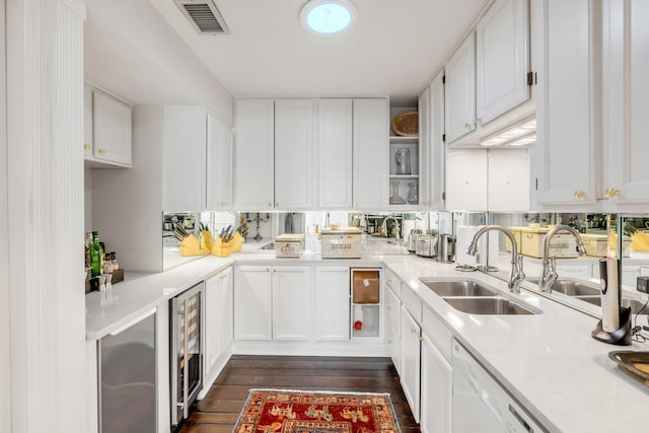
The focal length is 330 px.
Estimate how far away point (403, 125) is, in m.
3.59
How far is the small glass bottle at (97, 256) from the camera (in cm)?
205.3
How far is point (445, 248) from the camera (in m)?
2.97
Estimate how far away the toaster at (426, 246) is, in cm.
324.5
